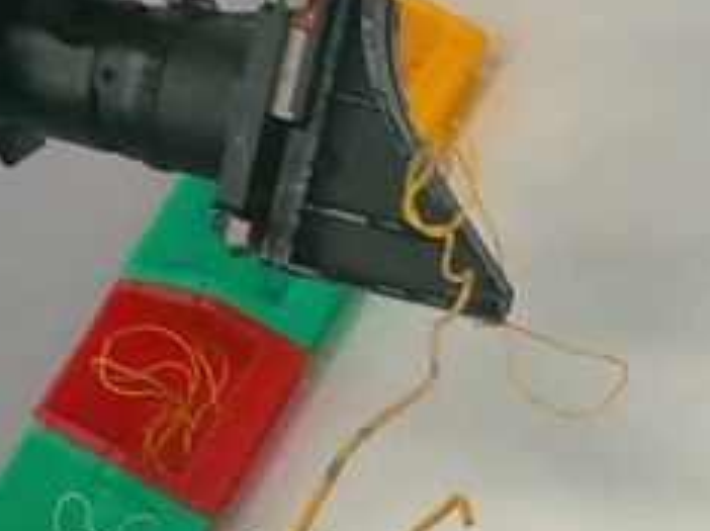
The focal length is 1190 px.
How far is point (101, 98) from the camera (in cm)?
40.6
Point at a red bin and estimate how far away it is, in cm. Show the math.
Pixel: (177, 386)
Edge pixels: (127, 469), (220, 305)
Span in the image = √((220 - 127)² + (469 - 305)²) = 189 px
True span ≈ 12.0 cm
Distance = focal length · true span / span in the image = 1190 · 12.0 / 189 = 75.6 cm
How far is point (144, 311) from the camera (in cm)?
81.2
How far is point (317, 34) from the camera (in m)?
0.381
